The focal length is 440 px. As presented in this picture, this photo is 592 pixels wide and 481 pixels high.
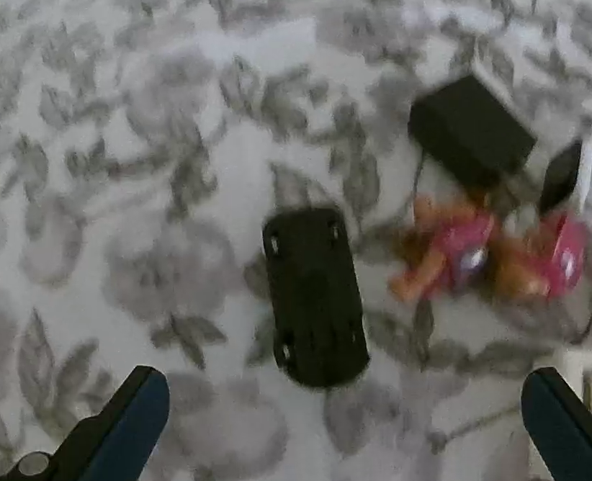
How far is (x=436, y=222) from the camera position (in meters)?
0.172

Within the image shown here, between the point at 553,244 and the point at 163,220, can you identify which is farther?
the point at 163,220

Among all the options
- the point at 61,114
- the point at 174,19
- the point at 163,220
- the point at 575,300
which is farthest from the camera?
the point at 174,19

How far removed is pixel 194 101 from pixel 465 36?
0.566 ft

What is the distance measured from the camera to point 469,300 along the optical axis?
0.586 feet

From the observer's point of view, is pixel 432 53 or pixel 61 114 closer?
pixel 432 53

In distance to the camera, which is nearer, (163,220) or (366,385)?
(366,385)

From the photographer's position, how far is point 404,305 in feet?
0.598

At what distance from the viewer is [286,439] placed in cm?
16.6

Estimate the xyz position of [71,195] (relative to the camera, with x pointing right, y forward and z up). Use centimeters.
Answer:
(-13.3, 23.7, 2.7)

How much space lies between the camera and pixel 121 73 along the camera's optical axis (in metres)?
0.276

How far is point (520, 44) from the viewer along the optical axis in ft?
0.776

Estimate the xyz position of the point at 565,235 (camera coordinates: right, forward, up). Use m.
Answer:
(0.102, 0.146, 0.002)

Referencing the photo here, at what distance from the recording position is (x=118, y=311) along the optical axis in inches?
7.94

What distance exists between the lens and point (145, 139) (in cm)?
24.4

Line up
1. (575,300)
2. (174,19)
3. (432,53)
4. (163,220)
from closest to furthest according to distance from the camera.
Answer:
(575,300) < (163,220) < (432,53) < (174,19)

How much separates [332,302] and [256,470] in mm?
77

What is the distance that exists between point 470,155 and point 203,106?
152mm

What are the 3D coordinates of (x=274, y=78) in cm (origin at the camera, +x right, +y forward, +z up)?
(-1.4, 24.7, 9.5)

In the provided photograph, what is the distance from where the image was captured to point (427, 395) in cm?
16.5

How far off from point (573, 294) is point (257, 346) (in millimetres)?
144

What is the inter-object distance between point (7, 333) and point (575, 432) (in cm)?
25.9

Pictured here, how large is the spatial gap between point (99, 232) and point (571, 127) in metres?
0.265
